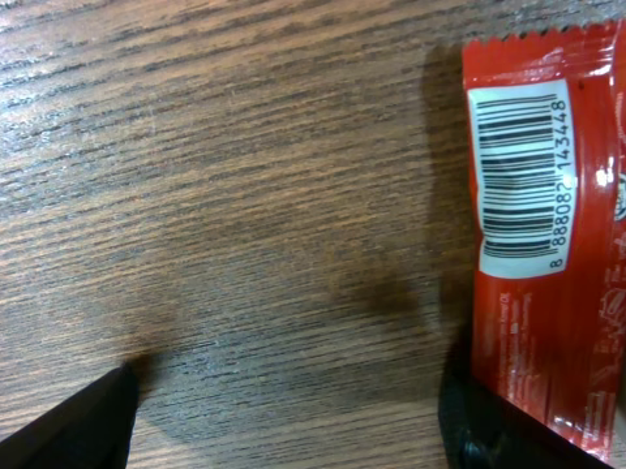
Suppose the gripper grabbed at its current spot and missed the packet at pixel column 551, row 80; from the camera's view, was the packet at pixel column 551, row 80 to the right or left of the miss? Right.
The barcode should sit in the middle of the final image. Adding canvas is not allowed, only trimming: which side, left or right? Left.
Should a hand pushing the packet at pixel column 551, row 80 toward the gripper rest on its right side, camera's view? Yes.
